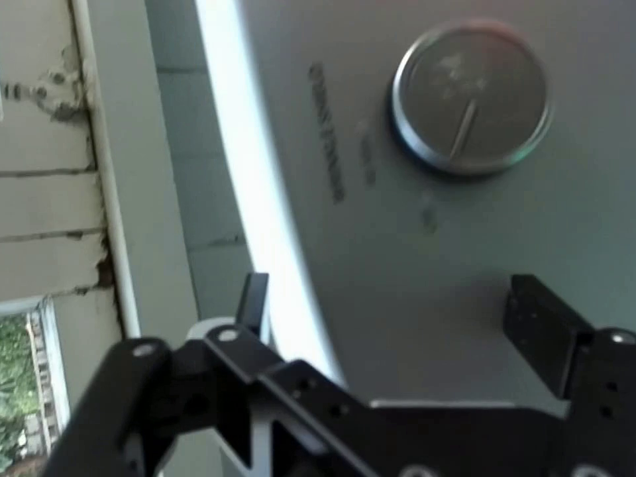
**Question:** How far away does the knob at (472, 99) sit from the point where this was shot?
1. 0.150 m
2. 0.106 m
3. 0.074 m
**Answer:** 1. 0.150 m

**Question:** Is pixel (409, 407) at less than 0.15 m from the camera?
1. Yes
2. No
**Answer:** 1. Yes

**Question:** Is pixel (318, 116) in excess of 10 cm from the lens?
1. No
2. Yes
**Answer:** 2. Yes

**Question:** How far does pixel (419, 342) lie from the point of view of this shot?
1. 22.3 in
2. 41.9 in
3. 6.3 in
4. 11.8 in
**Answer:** 3. 6.3 in

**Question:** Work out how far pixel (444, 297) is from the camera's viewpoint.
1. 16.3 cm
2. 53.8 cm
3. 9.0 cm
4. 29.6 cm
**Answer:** 1. 16.3 cm

